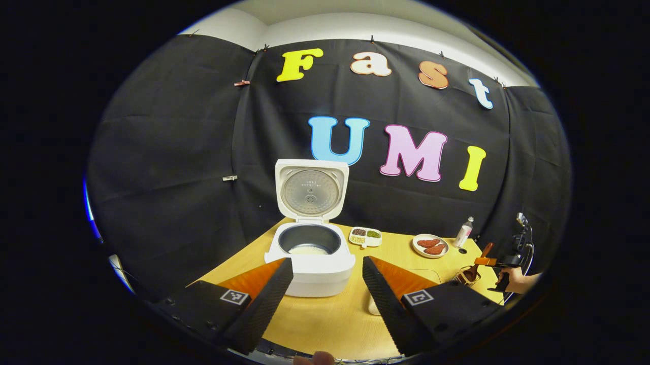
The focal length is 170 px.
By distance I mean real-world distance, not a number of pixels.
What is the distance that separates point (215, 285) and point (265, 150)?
0.977 meters

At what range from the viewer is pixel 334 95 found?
0.756 m

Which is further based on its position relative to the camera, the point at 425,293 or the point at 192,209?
the point at 192,209

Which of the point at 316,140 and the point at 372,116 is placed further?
the point at 316,140

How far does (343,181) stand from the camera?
1.699 feet

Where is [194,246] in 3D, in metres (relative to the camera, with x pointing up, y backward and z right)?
(-0.410, -0.661, -0.780)

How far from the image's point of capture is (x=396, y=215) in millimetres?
840

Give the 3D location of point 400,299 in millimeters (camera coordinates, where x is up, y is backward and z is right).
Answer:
(-76, -64, 44)

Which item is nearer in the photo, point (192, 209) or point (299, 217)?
point (299, 217)

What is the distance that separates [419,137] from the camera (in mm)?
703

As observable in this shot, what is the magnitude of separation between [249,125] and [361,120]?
2.267ft

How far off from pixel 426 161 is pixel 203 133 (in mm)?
1217

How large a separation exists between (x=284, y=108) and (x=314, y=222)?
74.5cm

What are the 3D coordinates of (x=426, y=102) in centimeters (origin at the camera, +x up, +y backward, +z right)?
(50.3, -62.9, 53.5)

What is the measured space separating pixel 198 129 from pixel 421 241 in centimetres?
134.1

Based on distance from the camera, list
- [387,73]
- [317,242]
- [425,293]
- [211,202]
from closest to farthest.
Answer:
[425,293]
[317,242]
[387,73]
[211,202]

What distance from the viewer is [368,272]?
4.80 inches

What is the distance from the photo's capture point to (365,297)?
0.357 metres

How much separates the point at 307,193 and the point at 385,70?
87.1 centimetres

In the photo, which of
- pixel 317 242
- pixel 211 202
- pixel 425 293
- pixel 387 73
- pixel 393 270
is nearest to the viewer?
pixel 425 293

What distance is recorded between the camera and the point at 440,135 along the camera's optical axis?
0.657 m

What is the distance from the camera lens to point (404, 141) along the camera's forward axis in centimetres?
73.0

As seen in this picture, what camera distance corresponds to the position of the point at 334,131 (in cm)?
82.5
